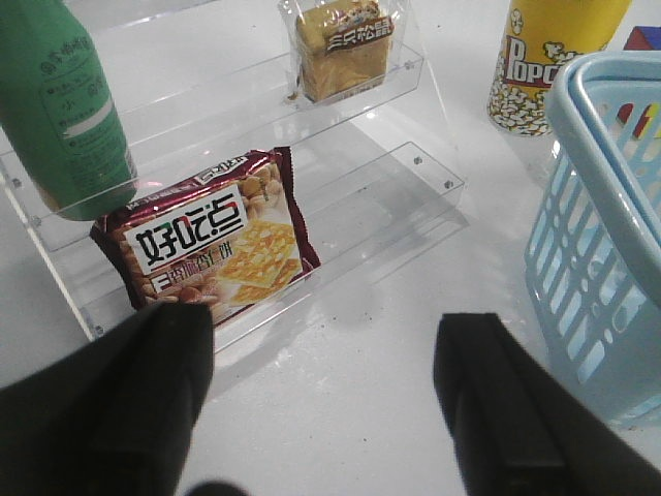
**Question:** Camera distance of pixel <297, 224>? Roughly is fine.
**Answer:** ~40 cm

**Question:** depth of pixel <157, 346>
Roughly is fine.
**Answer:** ~9 cm

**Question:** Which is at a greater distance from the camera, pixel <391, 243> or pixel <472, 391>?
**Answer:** Pixel <391, 243>

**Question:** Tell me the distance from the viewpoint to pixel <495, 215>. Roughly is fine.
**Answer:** ~51 cm

